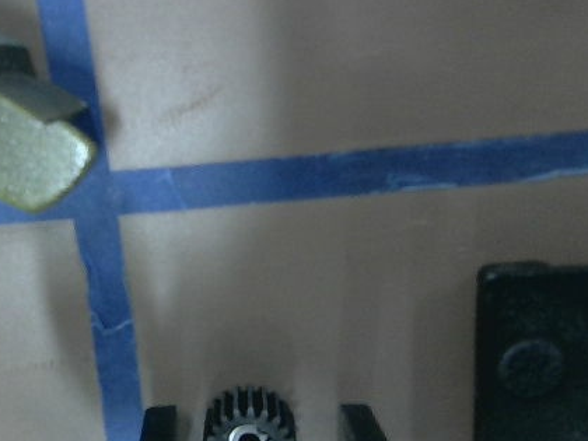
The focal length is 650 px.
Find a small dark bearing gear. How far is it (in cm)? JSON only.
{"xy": [251, 430], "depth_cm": 15.2}
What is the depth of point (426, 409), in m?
0.154
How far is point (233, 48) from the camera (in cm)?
13.5
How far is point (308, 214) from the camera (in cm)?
14.4
